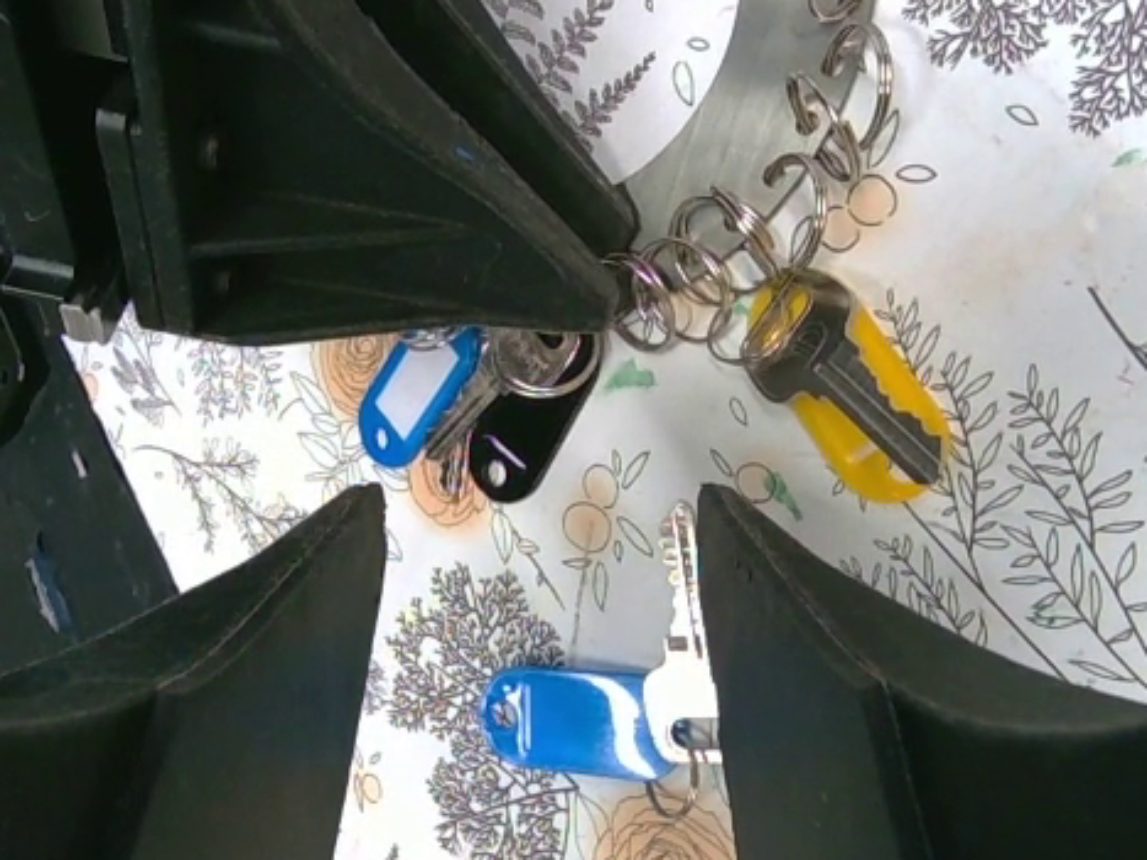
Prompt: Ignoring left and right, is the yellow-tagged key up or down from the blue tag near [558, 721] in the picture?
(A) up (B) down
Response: A

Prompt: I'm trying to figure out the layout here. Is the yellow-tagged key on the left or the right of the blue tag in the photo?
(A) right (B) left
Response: A

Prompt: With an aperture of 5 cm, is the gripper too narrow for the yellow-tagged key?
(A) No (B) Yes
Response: A

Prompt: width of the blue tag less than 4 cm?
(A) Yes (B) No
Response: A

